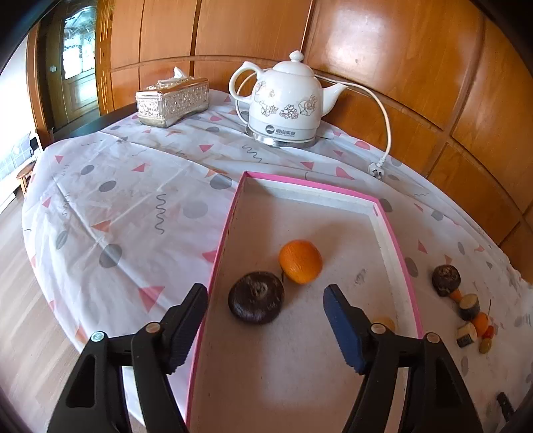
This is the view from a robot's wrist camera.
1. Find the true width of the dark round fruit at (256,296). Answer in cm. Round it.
It's about 4 cm across.
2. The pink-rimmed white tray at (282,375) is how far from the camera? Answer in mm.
It's 126 mm away.
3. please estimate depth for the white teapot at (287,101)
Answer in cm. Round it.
30 cm or so.
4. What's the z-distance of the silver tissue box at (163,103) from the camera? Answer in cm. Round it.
Looks like 34 cm.
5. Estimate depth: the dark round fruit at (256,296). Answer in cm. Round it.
The depth is 14 cm.
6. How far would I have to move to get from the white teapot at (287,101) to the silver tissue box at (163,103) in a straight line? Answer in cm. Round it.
27 cm or so.
